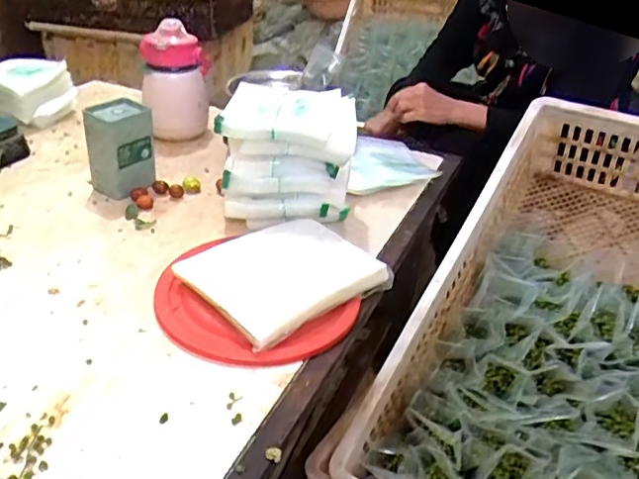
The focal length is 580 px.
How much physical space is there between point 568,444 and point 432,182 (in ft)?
1.42

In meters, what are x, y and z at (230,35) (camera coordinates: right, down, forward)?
(-0.333, -0.769, 2.165)

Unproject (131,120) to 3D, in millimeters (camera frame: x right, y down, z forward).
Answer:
(-267, -169, 815)

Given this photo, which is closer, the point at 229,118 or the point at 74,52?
the point at 229,118

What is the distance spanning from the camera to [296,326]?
0.60 meters

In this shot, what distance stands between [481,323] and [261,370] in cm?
33.2

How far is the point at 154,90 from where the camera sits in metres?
1.04

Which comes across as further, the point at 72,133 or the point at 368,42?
the point at 368,42

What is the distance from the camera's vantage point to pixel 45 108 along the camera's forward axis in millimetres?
1068

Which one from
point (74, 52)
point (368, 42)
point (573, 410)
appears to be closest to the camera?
point (573, 410)

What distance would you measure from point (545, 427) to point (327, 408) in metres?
0.55

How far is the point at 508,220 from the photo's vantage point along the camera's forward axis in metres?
0.94

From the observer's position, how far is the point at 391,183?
0.88m

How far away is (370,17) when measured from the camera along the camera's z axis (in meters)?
2.17

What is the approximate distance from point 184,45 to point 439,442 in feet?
2.43

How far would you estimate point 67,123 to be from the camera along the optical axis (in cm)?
108.2

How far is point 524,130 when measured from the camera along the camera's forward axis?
800 millimetres

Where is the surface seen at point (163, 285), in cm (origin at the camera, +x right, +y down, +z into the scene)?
(-17.9, 5.3, 65.9)

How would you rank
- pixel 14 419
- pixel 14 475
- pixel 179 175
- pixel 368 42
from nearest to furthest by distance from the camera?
pixel 14 475
pixel 14 419
pixel 179 175
pixel 368 42

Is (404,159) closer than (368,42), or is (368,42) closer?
(404,159)

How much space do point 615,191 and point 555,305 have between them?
0.981 feet

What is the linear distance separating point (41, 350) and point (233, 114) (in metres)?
0.34

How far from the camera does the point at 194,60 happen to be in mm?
989
